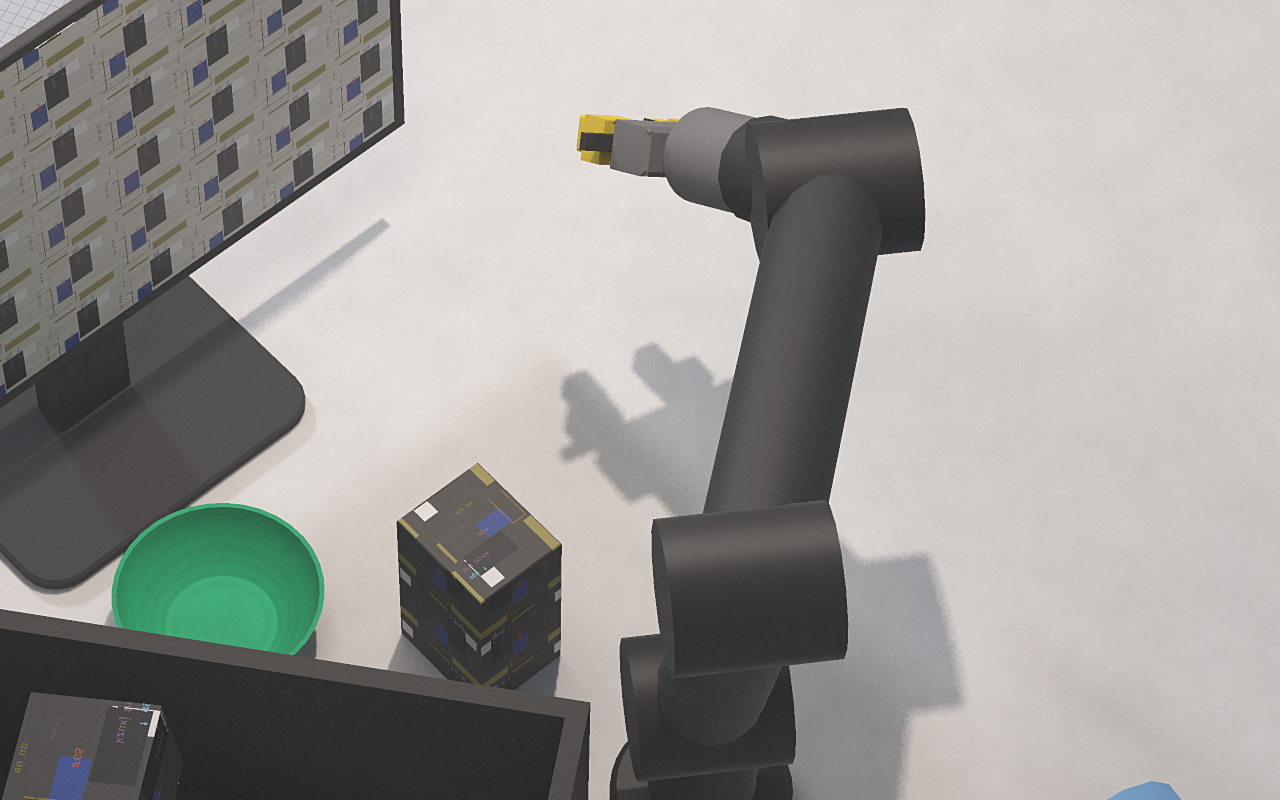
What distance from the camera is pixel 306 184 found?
114.99 inches

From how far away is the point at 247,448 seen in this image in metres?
2.921

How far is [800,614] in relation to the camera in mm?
2375

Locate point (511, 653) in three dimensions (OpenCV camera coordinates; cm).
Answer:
(-7.8, 15.4, 279.8)

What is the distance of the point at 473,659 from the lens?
2784mm

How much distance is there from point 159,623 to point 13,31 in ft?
4.077

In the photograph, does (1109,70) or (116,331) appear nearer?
(116,331)

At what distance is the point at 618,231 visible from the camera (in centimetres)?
303.4

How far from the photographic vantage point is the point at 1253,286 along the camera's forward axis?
3.019 metres

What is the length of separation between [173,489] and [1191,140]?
28.47 inches

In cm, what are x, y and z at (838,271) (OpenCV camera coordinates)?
(11.0, -7.1, 255.6)

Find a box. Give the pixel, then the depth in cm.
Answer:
(480, 584), 272.7 cm

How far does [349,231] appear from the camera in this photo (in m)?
3.029

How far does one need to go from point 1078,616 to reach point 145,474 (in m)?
0.592

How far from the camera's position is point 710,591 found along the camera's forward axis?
236.8cm

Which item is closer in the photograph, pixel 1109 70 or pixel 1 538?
pixel 1 538

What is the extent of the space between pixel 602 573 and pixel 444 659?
125 millimetres

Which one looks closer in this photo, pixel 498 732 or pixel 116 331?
pixel 498 732
